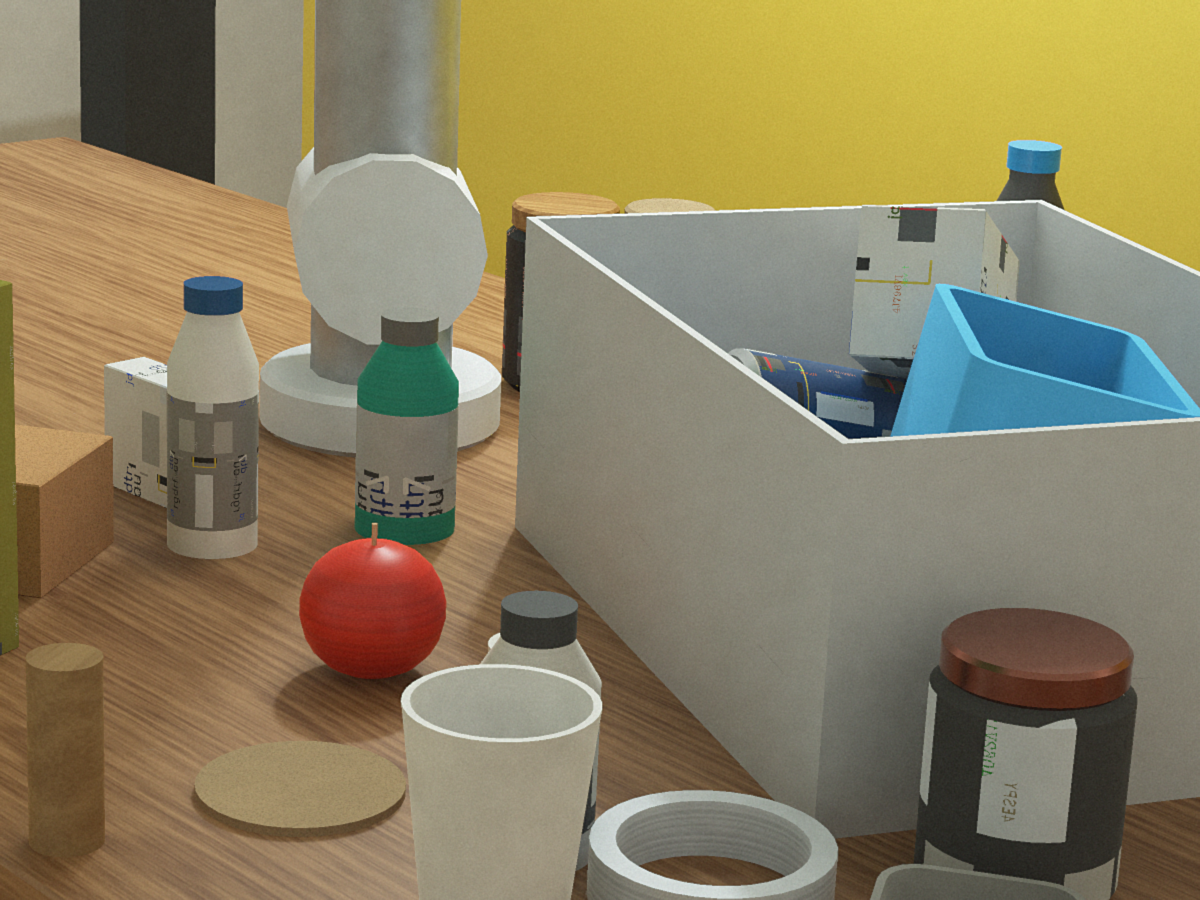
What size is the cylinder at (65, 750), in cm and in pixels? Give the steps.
Actual span ~ 8.4 cm
Edge pixels: (64, 643), (67, 856)
Apparent span = sqrt((67 - 64)**2 + (856 - 643)**2) = 213 px
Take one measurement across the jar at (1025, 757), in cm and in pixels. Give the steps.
Actual span ~ 10.8 cm
Edge pixels: (1012, 876), (1042, 609)
Apparent span = sqrt((1042 - 1012)**2 + (876 - 609)**2) = 269 px
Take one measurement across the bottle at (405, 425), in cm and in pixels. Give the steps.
Actual span ~ 5.3 cm
Edge pixels: (356, 424), (457, 427)
Apparent span = sqrt((457 - 356)**2 + (427 - 424)**2) = 101 px
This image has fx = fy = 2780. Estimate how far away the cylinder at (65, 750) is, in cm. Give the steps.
Depth = focal length * actual span / apparent span = 2780 * 8.4 / 213 = 109.6 cm
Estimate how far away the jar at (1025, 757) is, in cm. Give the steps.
Depth = focal length * actual span / apparent span = 2780 * 10.8 / 269 = 111.6 cm
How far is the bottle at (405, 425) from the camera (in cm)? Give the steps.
Depth = focal length * actual span / apparent span = 2780 * 5.3 / 101 = 145.9 cm
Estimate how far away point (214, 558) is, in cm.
142.4
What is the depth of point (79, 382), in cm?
171.7
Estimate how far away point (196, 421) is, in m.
1.402
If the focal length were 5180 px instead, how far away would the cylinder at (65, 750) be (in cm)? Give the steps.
Depth = focal length * actual span / apparent span = 5180 * 8.4 / 213 = 204.3 cm
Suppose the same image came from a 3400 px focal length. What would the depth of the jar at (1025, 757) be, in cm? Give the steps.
Depth = focal length * actual span / apparent span = 3400 * 10.8 / 269 = 136.5 cm
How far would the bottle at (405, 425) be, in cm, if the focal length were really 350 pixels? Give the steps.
Depth = focal length * actual span / apparent span = 350 * 5.3 / 101 = 18.4 cm
